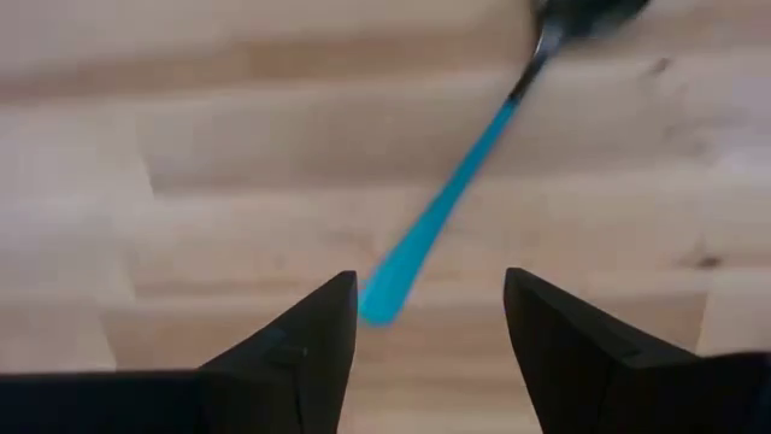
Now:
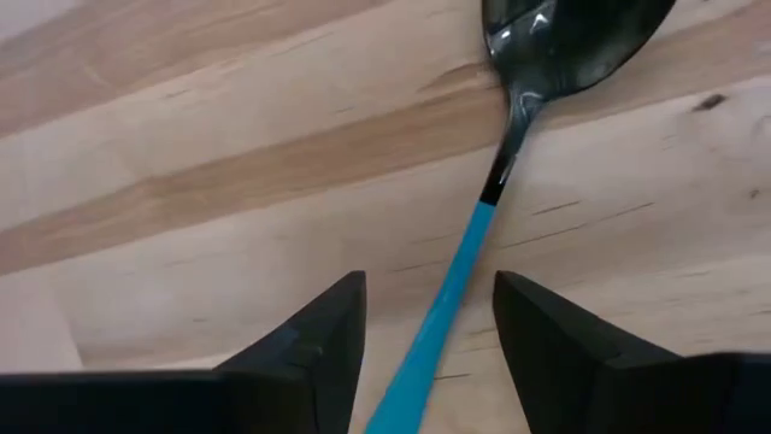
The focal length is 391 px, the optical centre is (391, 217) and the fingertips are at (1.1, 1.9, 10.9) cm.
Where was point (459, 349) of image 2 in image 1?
[464, 209]
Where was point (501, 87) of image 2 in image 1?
[535, 27]
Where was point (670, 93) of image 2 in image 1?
[640, 56]
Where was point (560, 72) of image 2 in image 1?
[583, 23]
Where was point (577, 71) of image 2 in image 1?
[591, 27]
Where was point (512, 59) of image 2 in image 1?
[551, 7]
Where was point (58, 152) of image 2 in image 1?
out of view
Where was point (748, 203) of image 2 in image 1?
[665, 136]
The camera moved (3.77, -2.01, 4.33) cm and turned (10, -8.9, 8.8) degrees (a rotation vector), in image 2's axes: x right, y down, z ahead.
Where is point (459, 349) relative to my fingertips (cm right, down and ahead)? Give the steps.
In image 1: (464, 209)
Lens distortion: small
With the camera's turn undone = (464, 209) rotated by (-10, 8.9, -8.8) degrees = (533, 262)
Shift in y = 262 - 349 = -87 px
Pixels from centre = 262 - 217 = 45 px
Depth = (focal length · move down - pixels from centre · move ahead) / shift = (391 · (-2.01) - 45 · 4.33) / (-87) = (-785.91 - 194.85) / (-87) = -980.76 / (-87) = 11.3 cm
Right of the camera = (x - centre x) · depth / focal length = (459 - 391) · 11.3 / 391 = 2.0 cm
Down from the camera = (y - centre y) · depth / focal length = (349 - 217) · 11.3 / 391 = 3.8 cm
From the fingertips = (right, down, depth) - fingertips = (2.0, 3.8, 11.3) - (1.1, 1.9, 10.9) = (0.9, 1.9, 0.4) cm
Between the fingers? no
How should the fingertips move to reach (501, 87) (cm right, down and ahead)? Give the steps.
In image 1: (535, 27)
Lens distortion: small
With the camera's turn undone = (535, 27) rotated by (-10, 8.9, -8.8) degrees = (569, 73)
Shift in x = 569 - 501 = 68 px
Pixels from centre = 569 - 391 = 178 px
Depth = (focal length · move right - pixels from centre · move ahead) / shift = (391 · 3.77 - 178 · 4.33) / 68 = (1474.07 - 770.74) / 68 = 703.33 / 68 = 10.3 cm
Right of the camera = (x - centre x) · depth / focal length = (501 - 391) · 10.3 / 391 = 2.9 cm
Down from the camera = (y - centre y) · depth / focal length = (87 - 217) · 10.3 / 391 = -3.4 cm
From the fingertips = (right, down, depth) - fingertips = (2.9, -3.4, 10.3) - (1.1, 1.9, 10.9) = (1.8, -5.3, -0.6) cm
Between the fingers? no
